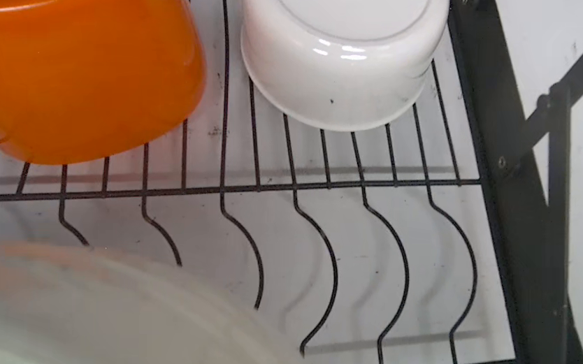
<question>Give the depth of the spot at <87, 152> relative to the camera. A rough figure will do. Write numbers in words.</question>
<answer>Two hundred thirty-one millimetres.</answer>
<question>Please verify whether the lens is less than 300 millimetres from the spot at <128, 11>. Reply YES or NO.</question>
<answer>YES.</answer>
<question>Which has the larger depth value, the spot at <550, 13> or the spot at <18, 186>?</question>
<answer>The spot at <550, 13>.</answer>
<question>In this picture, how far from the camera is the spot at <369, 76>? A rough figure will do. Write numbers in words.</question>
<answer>Two hundred twelve millimetres.</answer>
